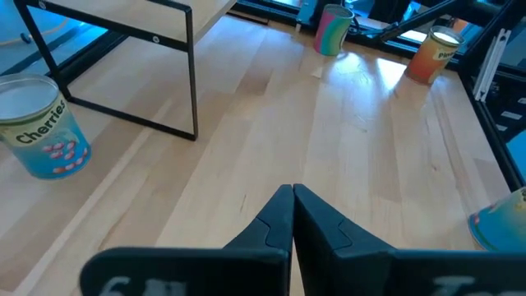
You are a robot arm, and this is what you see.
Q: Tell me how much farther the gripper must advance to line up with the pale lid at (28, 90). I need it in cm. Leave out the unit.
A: 17
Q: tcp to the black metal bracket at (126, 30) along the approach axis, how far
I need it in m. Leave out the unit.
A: 0.21
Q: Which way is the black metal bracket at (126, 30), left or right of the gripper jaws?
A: left
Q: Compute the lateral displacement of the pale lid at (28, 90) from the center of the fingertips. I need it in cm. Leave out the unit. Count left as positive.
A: 25
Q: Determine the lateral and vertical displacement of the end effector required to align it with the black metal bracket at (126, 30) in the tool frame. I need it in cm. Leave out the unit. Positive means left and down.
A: (16, -8)
